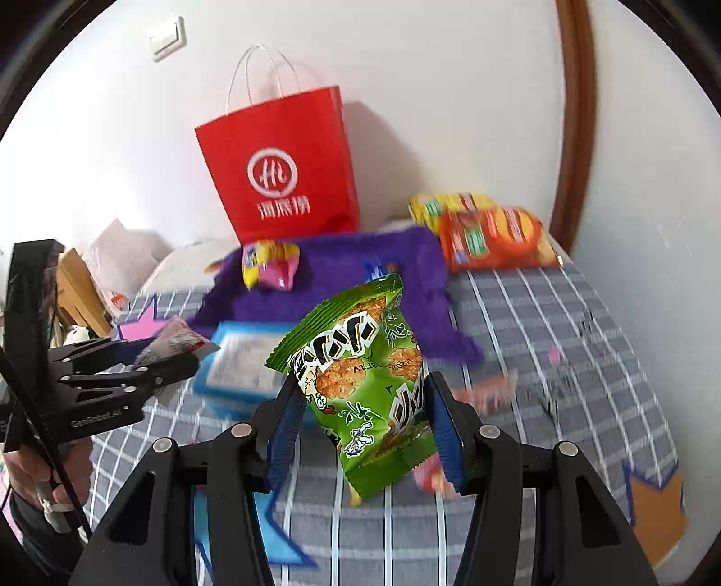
**What depth would a depth sensor at the camera report for pixel (x=294, y=201)?
1) 29.7cm 2) 42.1cm**
2

**Does pixel (x=408, y=271) or pixel (x=260, y=416) sit farther from the camera?
1) pixel (x=408, y=271) 2) pixel (x=260, y=416)**
1

**Find the distance between pixel (x=350, y=398) and the camera.
1) 22.6cm 2) 8.8cm 3) 14.1cm**
2

